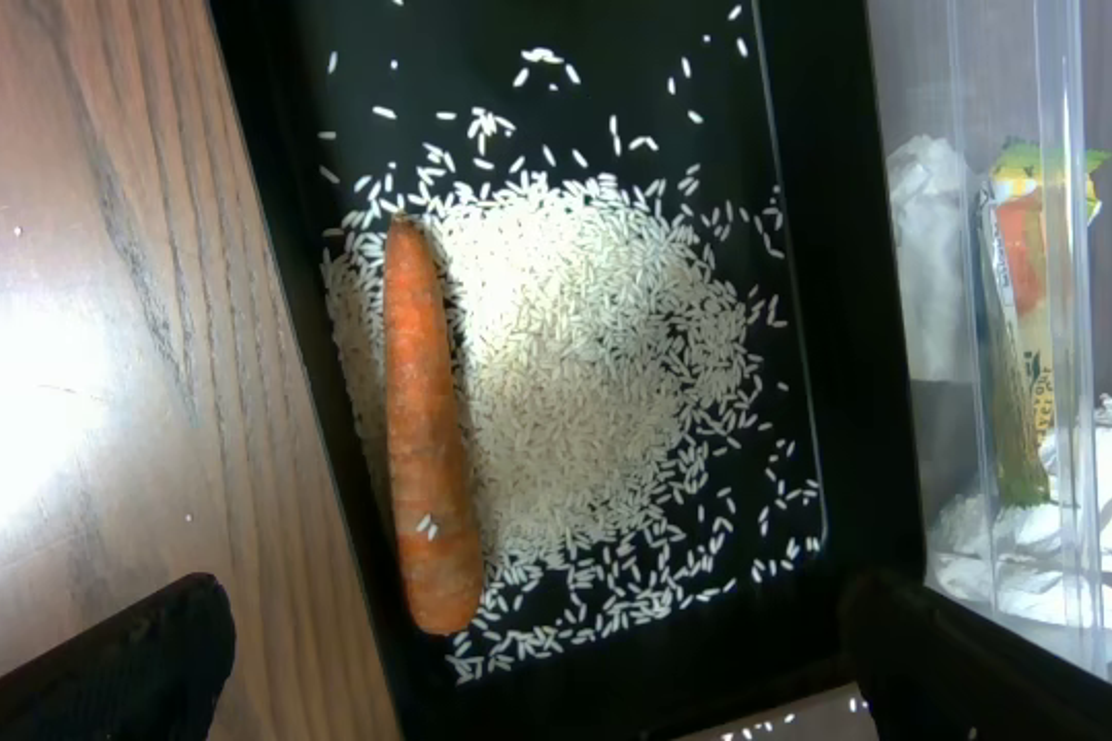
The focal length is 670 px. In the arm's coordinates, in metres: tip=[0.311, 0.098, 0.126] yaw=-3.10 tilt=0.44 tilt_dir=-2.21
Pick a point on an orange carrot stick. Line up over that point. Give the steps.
Orange carrot stick: pixel (429, 431)
Where the gripper would land: (423, 439)
Gap right in the image: about 0.002 m
Gap up in the image: about 0.003 m
Image right, in the arm's axes = (cos(yaw), sin(yaw)) = (cos(-3.10), sin(-3.10)) = (-0.999, -0.042)
Image up, in the arm's axes = (-sin(yaw), cos(yaw)) = (0.042, -0.999)
Move = gap right * image right + gap up * image up = 0.002 * (-0.999, -0.042) + 0.003 * (0.042, -0.999) = (-0.002, -0.003) m
New position = tip + move = (0.311, 0.098) + (-0.002, -0.003) = (0.309, 0.095) m
Distance to move = sqrt((-0.002)^2 + (-0.003)^2) = 0.004 m
Lined up before the move (within 0.02 m)? 0.004 < 0.02, so yes
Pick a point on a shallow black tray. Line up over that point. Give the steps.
Shallow black tray: pixel (281, 186)
Where the gripper would land: (423, 439)
Gap right in the image: about -0.040 m
Gap up in the image: about 0.077 m
Image right, in the arm's axes = (cos(yaw), sin(yaw)) = (cos(-3.10), sin(-3.10)) = (-0.999, -0.042)
Image up, in the arm's axes = (-sin(yaw), cos(yaw)) = (0.042, -0.999)
Move = gap right * image right + gap up * image up = -0.040 * (-0.999, -0.042) + 0.077 * (0.042, -0.999) = (0.043, -0.075) m
New position = tip + move = (0.311, 0.098) + (0.043, -0.075) = (0.354, 0.023) m
Distance to move = sqrt(0.043^2 + (-0.075)^2) = 0.086 m
Lined up before the move (within 0.02 m)? 0.086 >= 0.02, so no
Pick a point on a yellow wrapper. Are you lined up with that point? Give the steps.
Yellow wrapper: pixel (1022, 309)
Where the gripper would land: (423, 439)
Gap right in the image: about 0.211 m
Gap up in the image: about 0.041 m
Image right, in the arm's axes = (cos(yaw), sin(yaw)) = (cos(-3.10), sin(-3.10)) = (-0.999, -0.042)
Image up, in the arm's axes = (-sin(yaw), cos(yaw)) = (0.042, -0.999)
Move = gap right * image right + gap up * image up = 0.211 * (-0.999, -0.042) + 0.041 * (0.042, -0.999) = (-0.209, -0.050) m
New position = tip + move = (0.311, 0.098) + (-0.209, -0.050) = (0.102, 0.048) m
Distance to move = sqrt((-0.209)^2 + (-0.050)^2) = 0.215 m
Lined up (within 0.02 m)? 0.215 >= 0.02, so no
